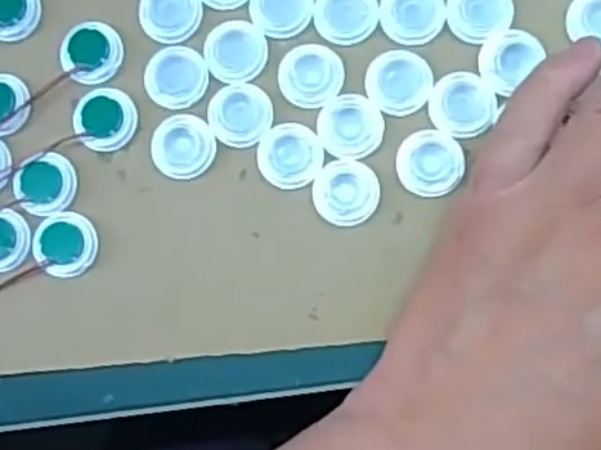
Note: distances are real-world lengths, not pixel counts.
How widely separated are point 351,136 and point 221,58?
5.5 cm

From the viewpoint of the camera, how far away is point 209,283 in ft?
1.009

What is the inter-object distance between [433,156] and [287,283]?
6.7cm

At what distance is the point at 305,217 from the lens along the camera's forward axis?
30.7 cm

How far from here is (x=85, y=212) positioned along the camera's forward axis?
308mm

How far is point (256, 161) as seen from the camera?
12.18 inches

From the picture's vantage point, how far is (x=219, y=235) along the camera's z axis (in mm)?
308

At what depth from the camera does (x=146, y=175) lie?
0.312m

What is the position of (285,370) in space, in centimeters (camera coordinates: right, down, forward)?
(-0.6, 5.0, 30.4)

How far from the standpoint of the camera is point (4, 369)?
30.5 cm

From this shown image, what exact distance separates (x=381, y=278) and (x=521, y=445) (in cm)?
7.8

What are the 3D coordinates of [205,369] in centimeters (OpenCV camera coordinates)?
(-3.4, 5.0, 30.4)

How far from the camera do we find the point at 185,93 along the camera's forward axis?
311 mm

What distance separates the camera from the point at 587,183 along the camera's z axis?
0.262 metres

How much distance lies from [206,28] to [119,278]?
9.6cm

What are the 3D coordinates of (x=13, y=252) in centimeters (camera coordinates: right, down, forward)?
(-10.2, 1.0, 30.4)
